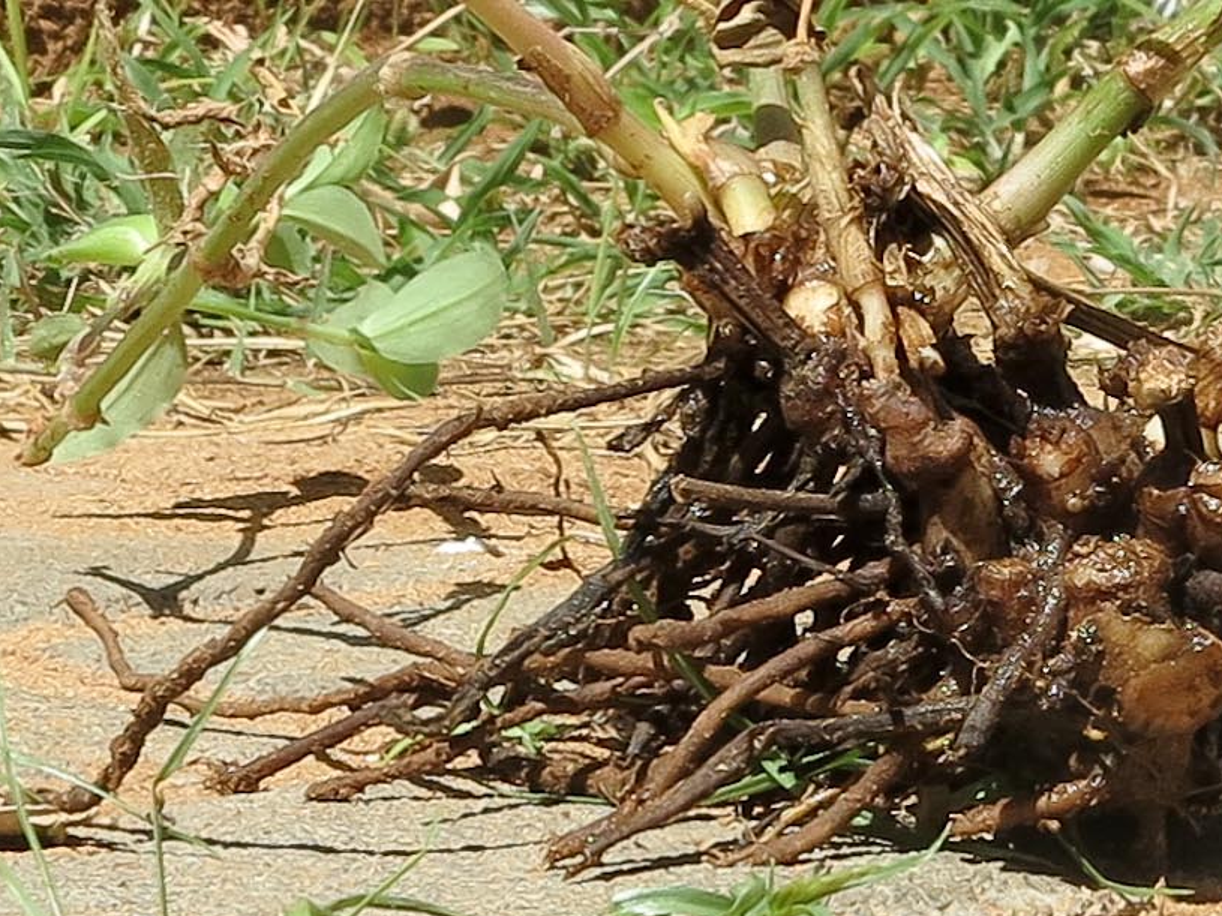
Operator: How far away does the green plant stem located at column 266, row 189 sit from the point where this was shot in cm? Leave out the unit.
Robot: 80
Operator: Report the depth value at the brown root. Answer in cm. Leave out the unit.
Robot: 75
Operator: Not the pixel distance, the real one: how far is the brown root located at column 879, row 577 from the green plant stem located at column 266, row 189 in cm? Leave out the unit.
Robot: 14
Operator: Let me know the depth of pixel column 1038, row 714. Answer in cm. Leave out the unit.
Robot: 73
